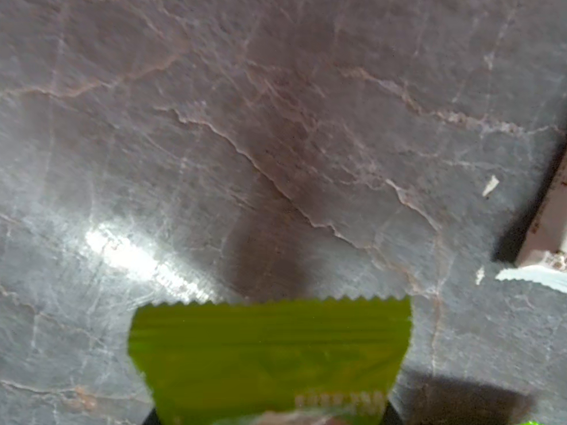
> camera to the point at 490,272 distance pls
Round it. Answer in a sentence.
The camera sees the point at 490,272 at a depth of 13 cm.
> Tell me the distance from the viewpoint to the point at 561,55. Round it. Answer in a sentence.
From the lens, the point at 561,55 is about 11 cm away.
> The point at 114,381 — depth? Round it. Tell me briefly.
The point at 114,381 is at a depth of 14 cm.
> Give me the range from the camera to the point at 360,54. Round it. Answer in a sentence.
The distance from the camera to the point at 360,54 is 11 cm.
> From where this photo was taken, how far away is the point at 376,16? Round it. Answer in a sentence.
In this image, the depth of the point at 376,16 is roughly 10 cm.
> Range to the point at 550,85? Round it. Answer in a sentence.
Looking through the camera, the point at 550,85 is about 11 cm away.
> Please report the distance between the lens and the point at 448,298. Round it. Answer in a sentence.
The distance from the camera to the point at 448,298 is 13 cm.
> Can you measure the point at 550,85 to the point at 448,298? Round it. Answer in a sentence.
The actual distance between the point at 550,85 and the point at 448,298 is close to 7 cm.
